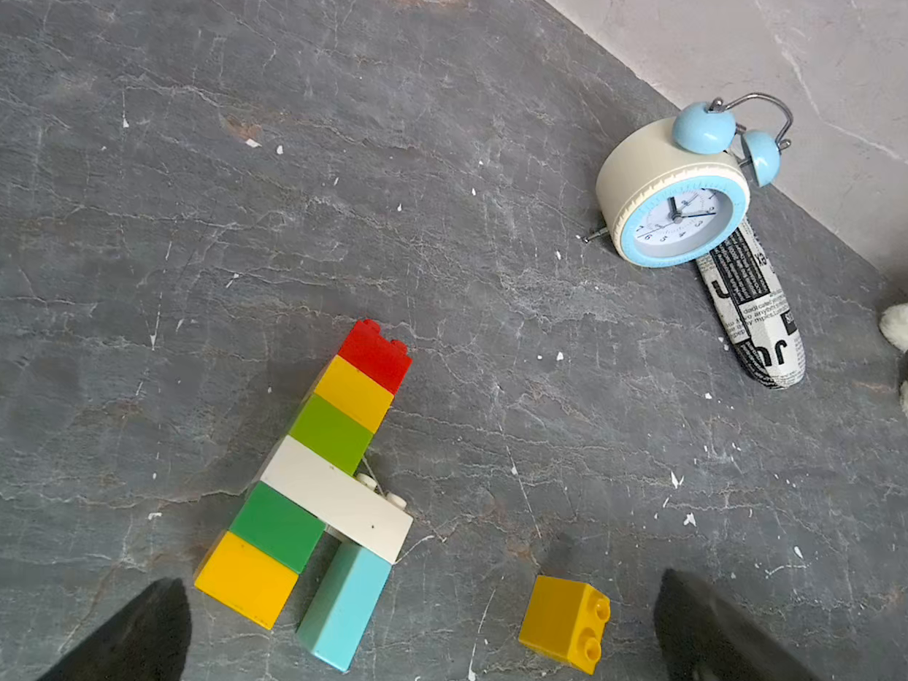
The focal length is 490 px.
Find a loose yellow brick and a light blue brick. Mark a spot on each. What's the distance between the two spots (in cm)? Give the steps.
Loose yellow brick: pixel (566, 623), depth ~ 22.5 cm
Light blue brick: pixel (346, 605), depth ~ 18.9 cm
Difference across the image ~ 9.9 cm
Depth difference = 22.5 - 18.9 = 3.6 cm
Total distance = sqrt(difference across the image**2 + depth difference**2) = sqrt(9.9**2 + 3.6**2) = 10.5 cm
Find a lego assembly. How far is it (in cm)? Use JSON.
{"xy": [324, 469], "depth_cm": 20.0}
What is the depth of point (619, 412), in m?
0.32
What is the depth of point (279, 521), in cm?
18.7
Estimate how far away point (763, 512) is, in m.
0.35
